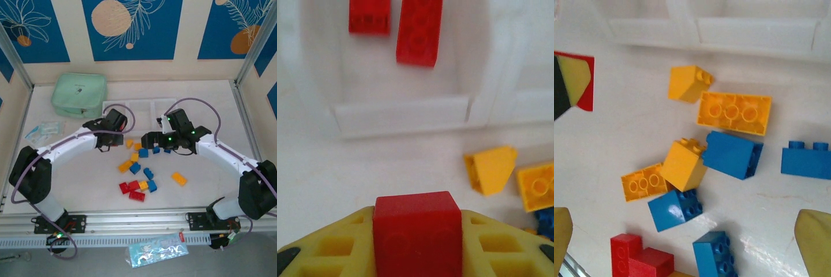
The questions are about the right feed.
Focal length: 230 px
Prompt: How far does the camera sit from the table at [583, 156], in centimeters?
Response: 34.1

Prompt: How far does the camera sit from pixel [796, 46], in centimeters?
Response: 16.1

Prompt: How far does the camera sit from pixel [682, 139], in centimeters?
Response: 21.8

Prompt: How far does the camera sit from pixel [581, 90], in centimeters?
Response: 16.8

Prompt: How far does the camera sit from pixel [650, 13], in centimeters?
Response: 27.6

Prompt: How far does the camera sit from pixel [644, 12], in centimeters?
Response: 28.1

